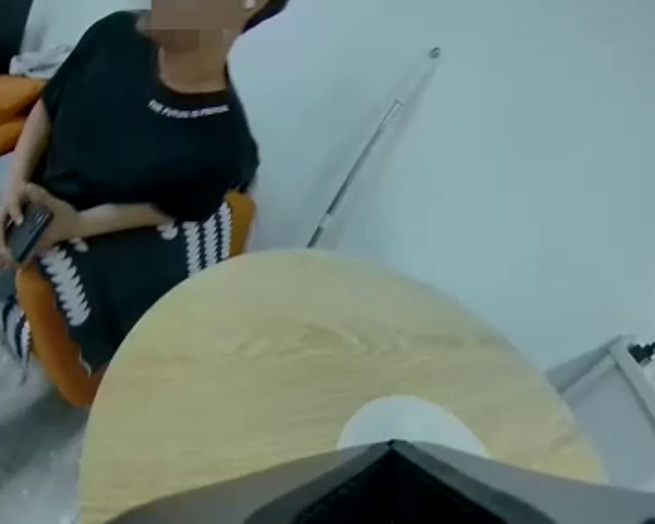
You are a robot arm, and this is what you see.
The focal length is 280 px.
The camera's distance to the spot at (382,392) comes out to 9 in.
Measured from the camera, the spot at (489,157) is 24 in away.
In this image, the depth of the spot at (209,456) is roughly 5 in.
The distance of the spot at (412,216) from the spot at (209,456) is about 28 in.
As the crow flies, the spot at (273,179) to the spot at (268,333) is 28 in.
